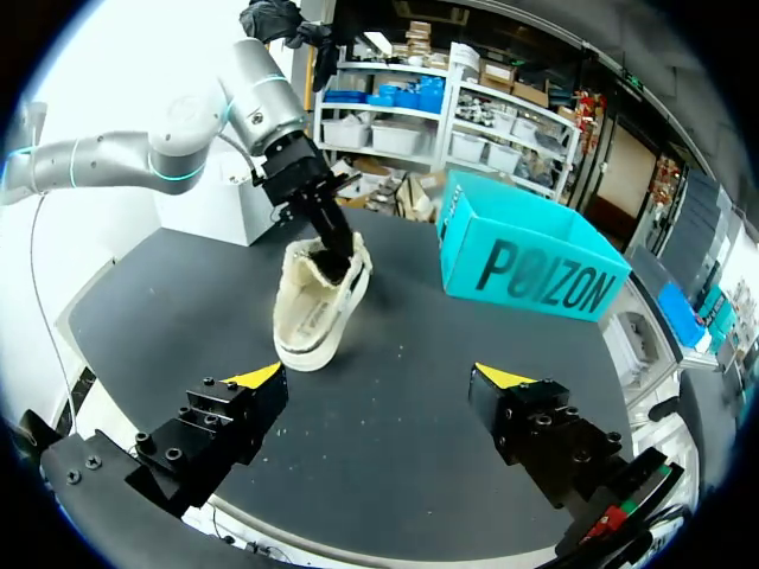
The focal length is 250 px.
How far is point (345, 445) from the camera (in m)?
0.23
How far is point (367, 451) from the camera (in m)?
0.22
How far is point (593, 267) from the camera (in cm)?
33.6
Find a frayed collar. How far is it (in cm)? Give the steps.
Position in the image: (318, 302)
Opposite edges: (278, 291), (356, 307)
Size in the image = sqrt((356 - 278)^2 + (307 - 291)^2) = 80 px
True size: about 10.5 cm
Distance = focal length * true size / size in the image = 250 * 10.5 / 80 = 32.8 cm
